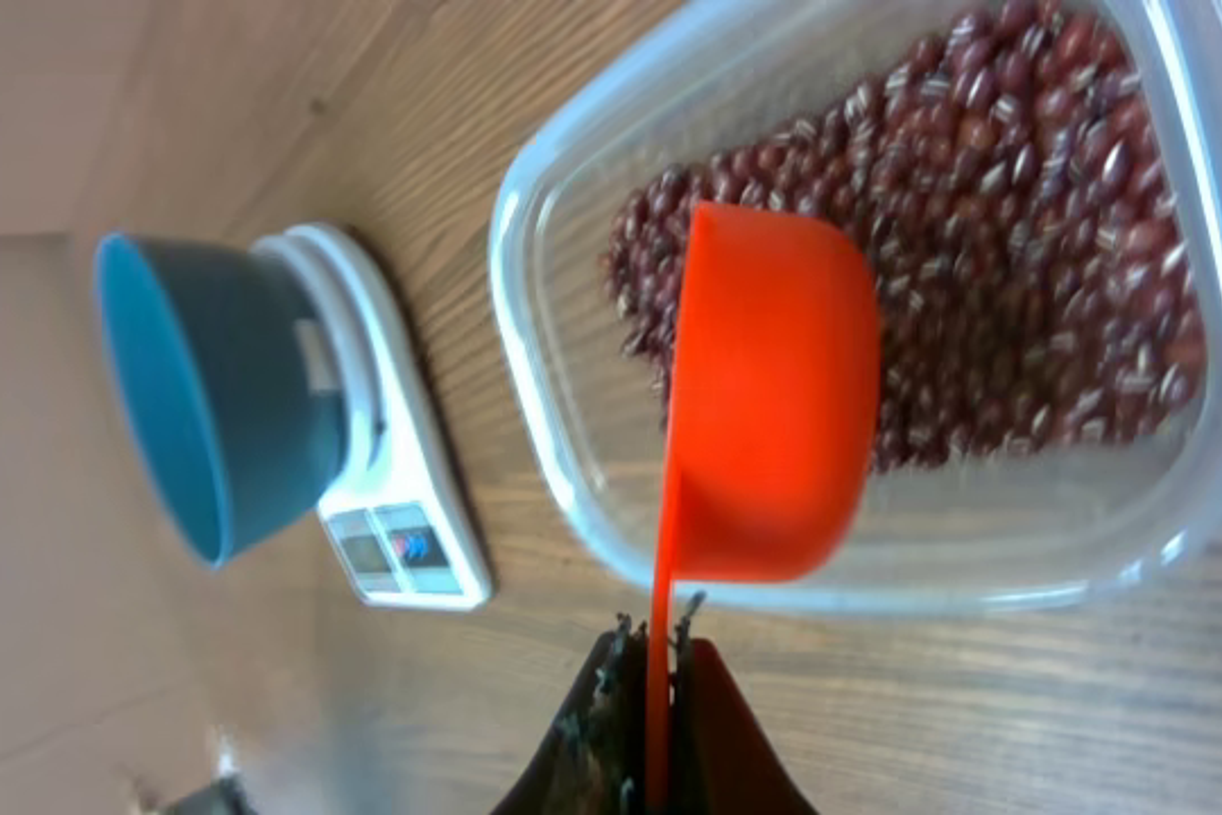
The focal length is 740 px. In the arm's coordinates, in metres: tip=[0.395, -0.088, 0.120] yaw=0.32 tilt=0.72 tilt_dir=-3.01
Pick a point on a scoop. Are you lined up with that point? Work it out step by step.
Scoop: at (779, 349)
Spot straight below the gripper: (953, 466)
Error right in the picture: about -0.001 m
Error up in the picture: about 0.038 m
Picture right, in the arm's axes = (cos(yaw), sin(yaw)) = (cos(0.32), sin(0.32)) = (0.949, 0.315)
Picture up, in the arm's axes = (-sin(yaw), cos(yaw)) = (-0.315, 0.949)
Move = error right * picture right + error up * picture up = -0.001 * (0.949, 0.315) + 0.038 * (-0.315, 0.949) = (-0.013, 0.036) m
Goal = tip + move = (0.395, -0.088) + (-0.013, 0.036) = (0.382, -0.052) m
Length of the move = sqrt((-0.013)^2 + 0.036^2) = 0.038 m
Lined up (within 0.02 m)? 0.038 >= 0.02, so no
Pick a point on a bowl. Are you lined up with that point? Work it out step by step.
Bowl: at (1010, 533)
Spot straight below the gripper: (953, 466)
Error right in the picture: about 0.005 m
Error up in the picture: about -0.028 m
Picture right, in the arm's axes = (cos(yaw), sin(yaw)) = (cos(0.32), sin(0.32)) = (0.949, 0.315)
Picture up, in the arm's axes = (-sin(yaw), cos(yaw)) = (-0.315, 0.949)
Move = error right * picture right + error up * picture up = 0.005 * (0.949, 0.315) + (-0.028) * (-0.315, 0.949) = (0.014, -0.025) m
Goal = tip + move = (0.395, -0.088) + (0.014, -0.025) = (0.409, -0.113) m
Length of the move = sqrt(0.014^2 + (-0.025)^2) = 0.029 m
Lined up (within 0.02 m)? 0.029 >= 0.02, so no
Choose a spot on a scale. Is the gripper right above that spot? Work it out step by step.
Scale: at (392, 505)
Spot straight below the gripper: (953, 466)
Error right in the picture: about -0.298 m
Error up in the picture: about -0.109 m
Picture right, in the arm's axes = (cos(yaw), sin(yaw)) = (cos(0.32), sin(0.32)) = (0.949, 0.315)
Picture up, in the arm's axes = (-sin(yaw), cos(yaw)) = (-0.315, 0.949)
Move = error right * picture right + error up * picture up = -0.298 * (0.949, 0.315) + (-0.109) * (-0.315, 0.949) = (-0.248, -0.197) m
Goal = tip + move = (0.395, -0.088) + (-0.248, -0.197) = (0.147, -0.285) m
Length of the move = sqrt((-0.248)^2 + (-0.197)^2) = 0.317 m
Lined up (within 0.02 m)? 0.317 >= 0.02, so no
